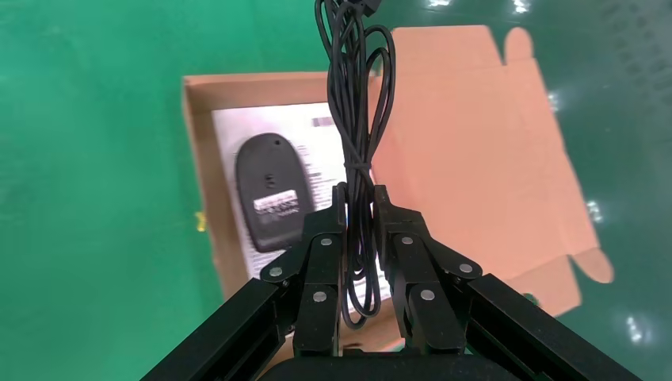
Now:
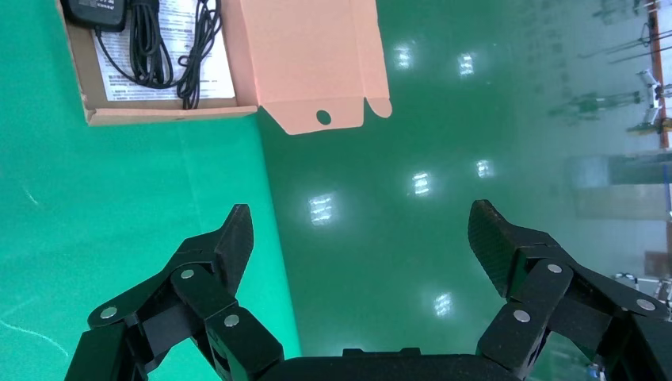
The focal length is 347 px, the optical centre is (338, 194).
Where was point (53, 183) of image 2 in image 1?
out of view
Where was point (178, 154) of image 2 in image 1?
out of view
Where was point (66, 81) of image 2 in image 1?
hidden
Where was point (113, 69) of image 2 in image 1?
hidden
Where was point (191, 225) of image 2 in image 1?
out of view
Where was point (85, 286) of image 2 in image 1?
out of view
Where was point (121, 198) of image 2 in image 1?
out of view
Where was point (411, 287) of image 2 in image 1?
out of view
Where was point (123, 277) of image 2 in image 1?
out of view
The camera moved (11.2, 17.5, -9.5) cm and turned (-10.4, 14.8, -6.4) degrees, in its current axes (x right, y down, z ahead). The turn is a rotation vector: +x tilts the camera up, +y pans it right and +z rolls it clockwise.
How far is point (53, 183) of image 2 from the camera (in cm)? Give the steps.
Same point in image 1: out of view, so can't triangulate
Estimated depth ~ 34.0 cm
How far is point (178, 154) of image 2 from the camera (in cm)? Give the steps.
Same point in image 1: out of view, so can't triangulate
Estimated depth ~ 41.9 cm
